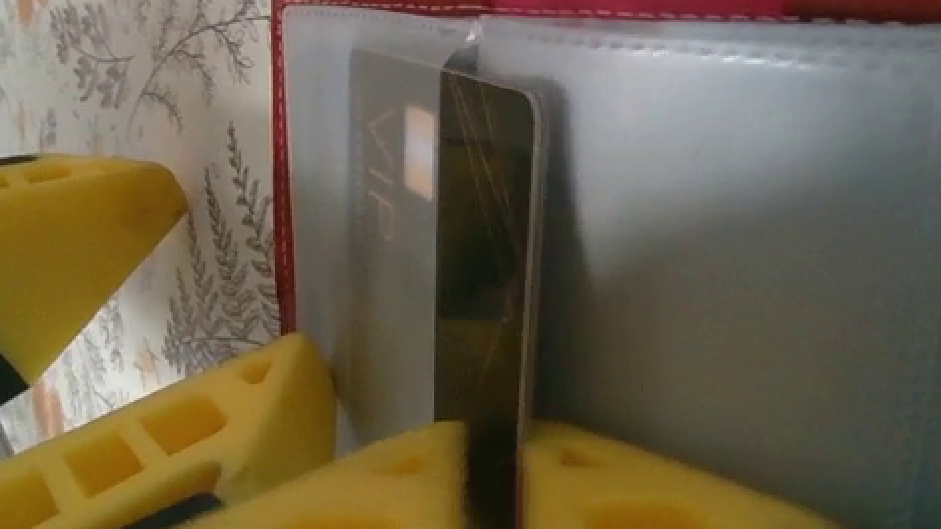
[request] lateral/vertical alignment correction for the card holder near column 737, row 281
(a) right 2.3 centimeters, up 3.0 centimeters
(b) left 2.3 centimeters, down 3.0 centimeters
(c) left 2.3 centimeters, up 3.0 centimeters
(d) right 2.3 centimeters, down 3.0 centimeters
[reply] a
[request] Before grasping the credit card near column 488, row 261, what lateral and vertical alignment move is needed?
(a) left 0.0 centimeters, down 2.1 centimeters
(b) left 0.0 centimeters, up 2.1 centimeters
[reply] b
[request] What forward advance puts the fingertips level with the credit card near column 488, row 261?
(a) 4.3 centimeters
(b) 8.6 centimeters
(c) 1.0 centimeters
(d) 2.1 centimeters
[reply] c
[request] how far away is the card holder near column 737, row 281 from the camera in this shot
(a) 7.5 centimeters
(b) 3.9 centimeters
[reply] a
